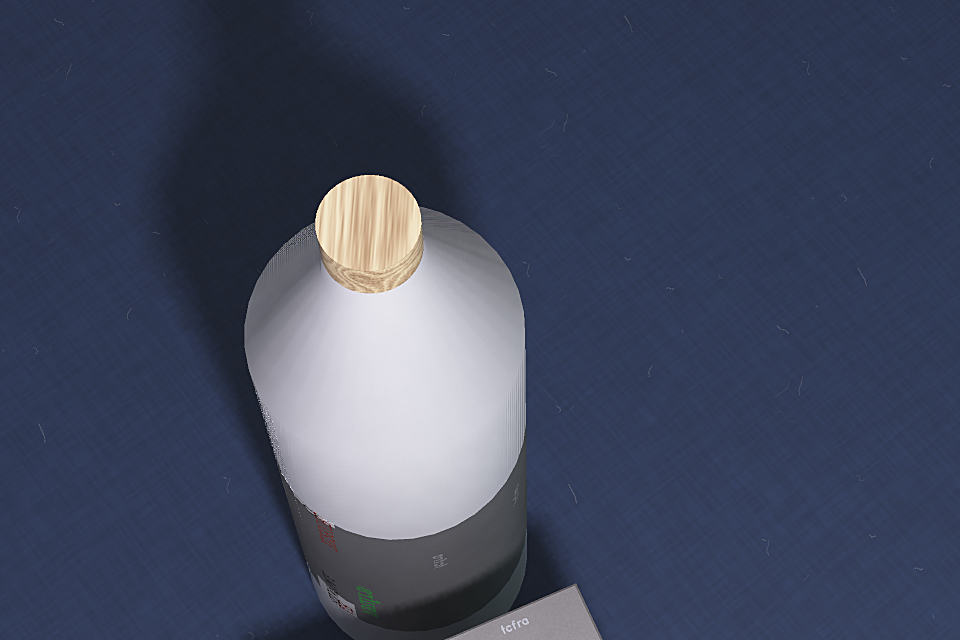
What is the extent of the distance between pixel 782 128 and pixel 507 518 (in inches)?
10.65

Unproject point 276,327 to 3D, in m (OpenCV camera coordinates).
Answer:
(-0.062, 0.002, 0.718)

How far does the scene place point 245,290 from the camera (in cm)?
100.2

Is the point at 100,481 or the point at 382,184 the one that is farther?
the point at 100,481

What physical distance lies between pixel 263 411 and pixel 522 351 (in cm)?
8.5

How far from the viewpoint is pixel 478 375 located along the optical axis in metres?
0.719

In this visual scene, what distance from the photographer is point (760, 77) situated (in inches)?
40.79

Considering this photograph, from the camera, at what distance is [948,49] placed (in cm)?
103.9

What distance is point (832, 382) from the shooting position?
0.980m

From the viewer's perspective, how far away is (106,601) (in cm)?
95.0

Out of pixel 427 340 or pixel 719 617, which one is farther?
pixel 719 617

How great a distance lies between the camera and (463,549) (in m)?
0.825

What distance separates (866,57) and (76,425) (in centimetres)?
37.7

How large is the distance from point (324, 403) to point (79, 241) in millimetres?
328

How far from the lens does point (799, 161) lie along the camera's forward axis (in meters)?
1.020

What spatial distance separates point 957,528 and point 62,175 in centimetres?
40.7

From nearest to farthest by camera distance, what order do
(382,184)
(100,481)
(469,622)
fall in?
(382,184) < (469,622) < (100,481)

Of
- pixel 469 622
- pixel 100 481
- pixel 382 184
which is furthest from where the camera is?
pixel 100 481

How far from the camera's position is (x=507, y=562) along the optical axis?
885 millimetres

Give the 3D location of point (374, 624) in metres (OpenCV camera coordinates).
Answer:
(-0.040, 0.116, 0.901)

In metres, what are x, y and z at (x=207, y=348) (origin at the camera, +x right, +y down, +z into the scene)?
(-0.114, 0.012, 0.992)

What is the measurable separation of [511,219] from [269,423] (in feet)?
0.922

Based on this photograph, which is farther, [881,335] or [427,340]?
[881,335]
